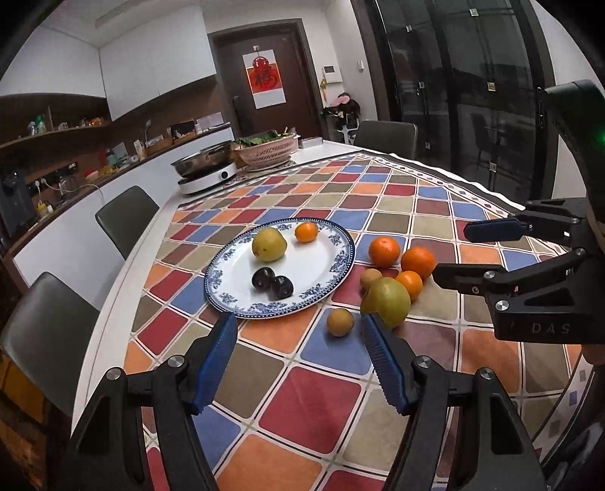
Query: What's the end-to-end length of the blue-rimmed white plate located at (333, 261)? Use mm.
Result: 216 millimetres, roughly.
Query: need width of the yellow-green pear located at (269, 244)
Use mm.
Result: 49 millimetres or so.
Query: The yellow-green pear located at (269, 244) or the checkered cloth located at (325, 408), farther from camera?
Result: That would be the yellow-green pear.
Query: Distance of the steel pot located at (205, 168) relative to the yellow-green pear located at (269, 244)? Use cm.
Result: Around 64.1 centimetres.
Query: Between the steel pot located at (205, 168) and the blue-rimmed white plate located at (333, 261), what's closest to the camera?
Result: The blue-rimmed white plate, by the look of it.
